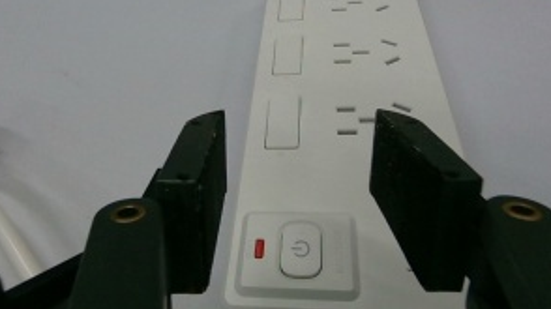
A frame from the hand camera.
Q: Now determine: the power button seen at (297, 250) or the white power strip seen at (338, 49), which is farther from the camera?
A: The white power strip.
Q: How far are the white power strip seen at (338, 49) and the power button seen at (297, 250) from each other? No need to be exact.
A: 4 in.
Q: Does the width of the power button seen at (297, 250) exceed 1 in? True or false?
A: False.
